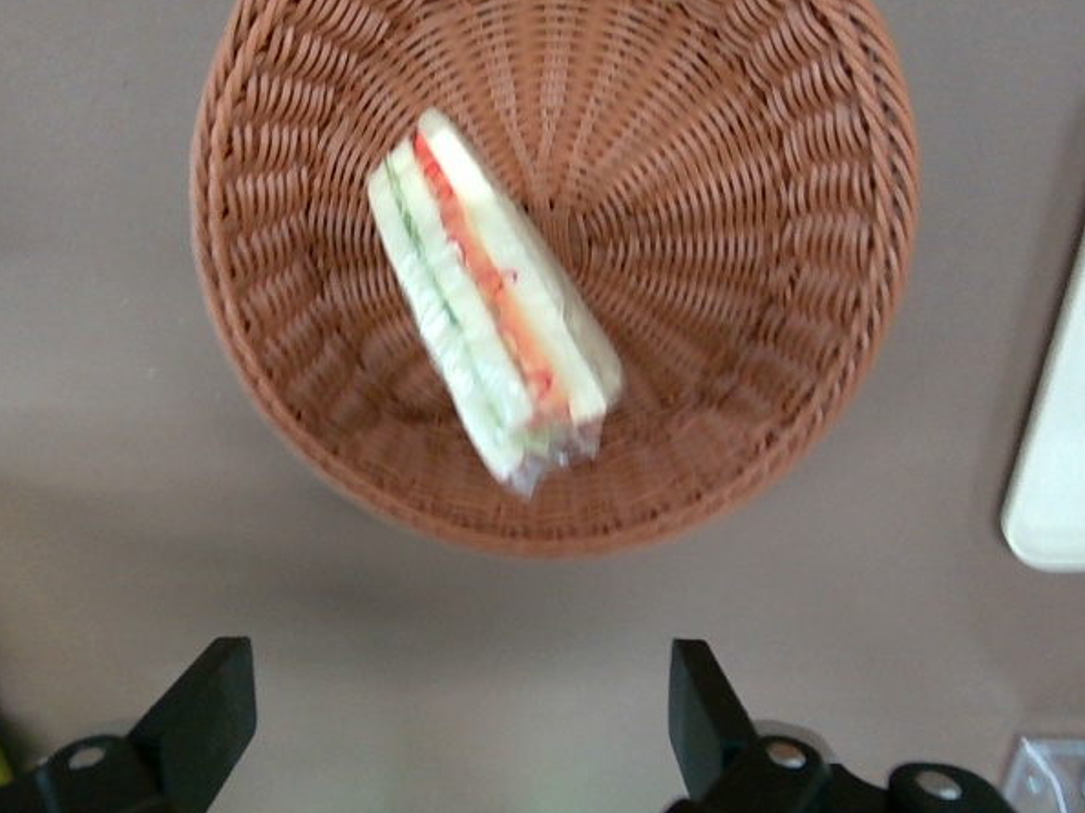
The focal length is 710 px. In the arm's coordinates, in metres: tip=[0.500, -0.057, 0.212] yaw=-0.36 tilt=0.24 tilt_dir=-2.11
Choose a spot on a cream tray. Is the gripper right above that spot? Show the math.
Cream tray: at (1054, 470)
Where the gripper would land: (494, 467)
Offset right in the picture ≈ 0.294 m
Offset up in the picture ≈ -0.063 m
Picture right, in the arm's axes = (cos(yaw), sin(yaw)) = (cos(-0.36), sin(-0.36)) = (0.936, -0.352)
Picture up, in the arm's axes = (-sin(yaw), cos(yaw)) = (0.352, 0.936)
Move = offset right × picture right + offset up × picture up = 0.294 × (0.936, -0.352) + (-0.063) × (0.352, 0.936) = (0.253, -0.162) m
Goal = tip + move = (0.500, -0.057) + (0.253, -0.162) = (0.753, -0.219) m
Length of the move = √(0.253² + (-0.162)²) = 0.300 m
Lined up (within 0.02 m)? 0.300 ≥ 0.02, so no
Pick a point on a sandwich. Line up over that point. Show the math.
Sandwich: at (488, 324)
Where the gripper would land: (494, 467)
Offset right in the picture ≈ -0.003 m
Offset up in the picture ≈ 0.045 m
Picture right, in the arm's axes = (cos(yaw), sin(yaw)) = (cos(-0.36), sin(-0.36)) = (0.936, -0.352)
Picture up, in the arm's axes = (-sin(yaw), cos(yaw)) = (0.352, 0.936)
Move = offset right × picture right + offset up × picture up = -0.003 × (0.936, -0.352) + 0.045 × (0.352, 0.936) = (0.013, 0.043) m
Goal = tip + move = (0.500, -0.057) + (0.013, 0.043) = (0.513, -0.014) m
Length of the move = √(0.013² + 0.043²) = 0.045 m
Lined up before the move (within 0.02 m)? 0.045 ≥ 0.02, so no
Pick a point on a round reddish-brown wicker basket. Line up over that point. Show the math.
Round reddish-brown wicker basket: at (753, 249)
Where the gripper would land: (494, 467)
Offset right in the picture ≈ 0.113 m
Offset up in the picture ≈ 0.057 m
Picture right, in the arm's axes = (cos(yaw), sin(yaw)) = (cos(-0.36), sin(-0.36)) = (0.936, -0.352)
Picture up, in the arm's axes = (-sin(yaw), cos(yaw)) = (0.352, 0.936)
Move = offset right × picture right + offset up × picture up = 0.113 × (0.936, -0.352) + 0.057 × (0.352, 0.936) = (0.126, 0.014) m
Goal = tip + move = (0.500, -0.057) + (0.126, 0.014) = (0.626, -0.043) m
Length of the move = √(0.126² + 0.014²) = 0.127 m
Lined up before the move (within 0.02 m)? 0.127 ≥ 0.02, so no
